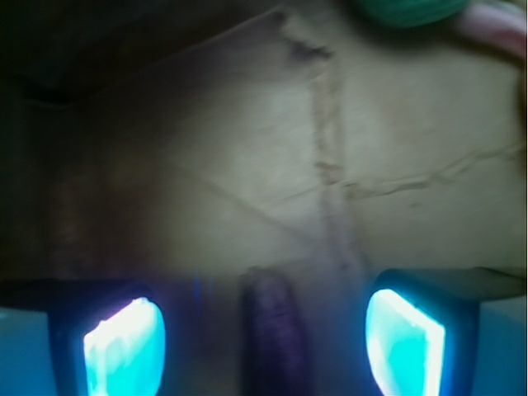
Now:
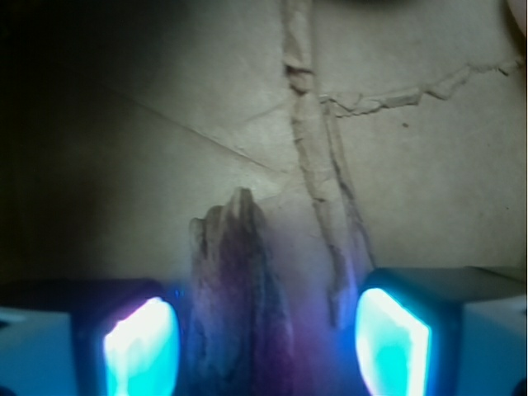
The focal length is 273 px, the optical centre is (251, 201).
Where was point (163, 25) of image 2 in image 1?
[221, 118]
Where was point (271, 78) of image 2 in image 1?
[306, 165]
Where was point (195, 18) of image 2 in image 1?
[246, 114]
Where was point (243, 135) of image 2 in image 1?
[283, 209]
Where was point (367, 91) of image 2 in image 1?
[384, 175]
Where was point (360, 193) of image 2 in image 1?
[376, 258]
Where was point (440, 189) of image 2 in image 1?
[442, 257]
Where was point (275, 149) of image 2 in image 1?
[309, 222]
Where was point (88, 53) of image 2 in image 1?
[161, 136]
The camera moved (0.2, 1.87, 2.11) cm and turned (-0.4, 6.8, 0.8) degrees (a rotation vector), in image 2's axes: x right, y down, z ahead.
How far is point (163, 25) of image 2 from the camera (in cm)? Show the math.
In image 1: (221, 118)
Lens distortion: too large to triangulate
Depth by eye ≈ 7.1 cm
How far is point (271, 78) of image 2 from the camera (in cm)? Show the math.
In image 1: (306, 165)
Lens distortion: small
With the camera's turn undone = (306, 165) rotated by (0.4, -6.8, -0.8) degrees = (272, 163)
Disparity in y = 163 - 78 = 85 px
Pixels from centre = 163 - 201 = -38 px
Depth = (focal length × move down - pixels from centre × move ahead) / disparity = (273 × 1.87 - (-38) × 2.11) / 85 = (510.51 - (-80.18)) / 85 = 590.69 / 85 = 6.9 cm
